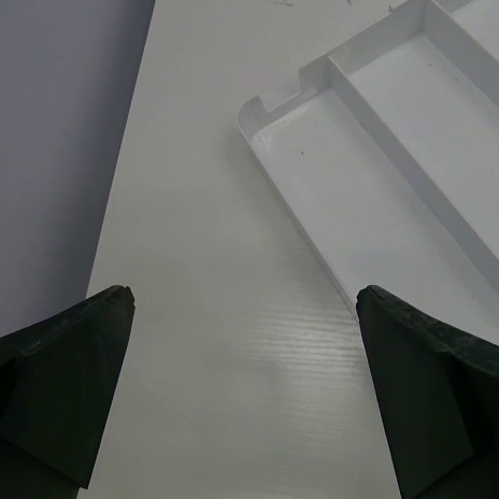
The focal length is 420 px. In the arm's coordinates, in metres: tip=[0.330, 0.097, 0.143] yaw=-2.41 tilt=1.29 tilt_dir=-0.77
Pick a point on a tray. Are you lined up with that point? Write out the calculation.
Tray: at (288, 101)
Going straight down, the gripper lands at: (297, 347)
Offset right in the picture ≈ 0.004 m
Offset up in the picture ≈ 0.174 m
Picture right, in the arm's axes = (cos(yaw), sin(yaw)) = (cos(-2.41), sin(-2.41)) = (-0.744, -0.668)
Picture up, in the arm's axes = (-sin(yaw), cos(yaw)) = (0.668, -0.744)
Move = offset right × picture right + offset up × picture up = 0.004 × (-0.744, -0.668) + 0.174 × (0.668, -0.744) = (0.113, -0.132) m
Goal = tip + move = (0.330, 0.097) + (0.113, -0.132) = (0.443, -0.035) m
Distance to move = √(0.113² + (-0.132)²) = 0.174 m
Lined up (within 0.02 m)? 0.174 ≥ 0.02, so no
